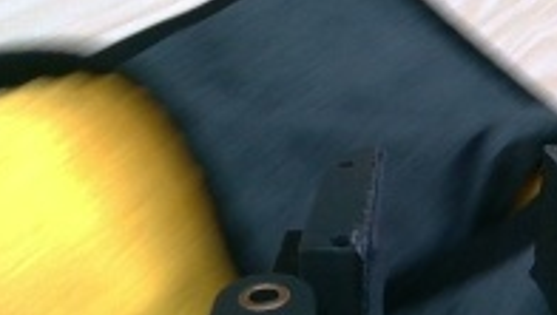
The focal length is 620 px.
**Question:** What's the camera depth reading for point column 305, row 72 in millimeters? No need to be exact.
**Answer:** approx. 214 mm

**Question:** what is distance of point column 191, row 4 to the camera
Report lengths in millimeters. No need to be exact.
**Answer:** approx. 229 mm

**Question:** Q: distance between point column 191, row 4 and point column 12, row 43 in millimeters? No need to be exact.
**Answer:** approx. 57 mm

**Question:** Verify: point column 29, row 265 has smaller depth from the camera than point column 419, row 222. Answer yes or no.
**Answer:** yes

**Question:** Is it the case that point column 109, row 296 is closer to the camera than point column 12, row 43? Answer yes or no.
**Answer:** yes

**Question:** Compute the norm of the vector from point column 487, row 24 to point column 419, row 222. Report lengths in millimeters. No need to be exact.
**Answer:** approx. 110 mm

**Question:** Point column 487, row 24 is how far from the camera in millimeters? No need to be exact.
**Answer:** approx. 247 mm

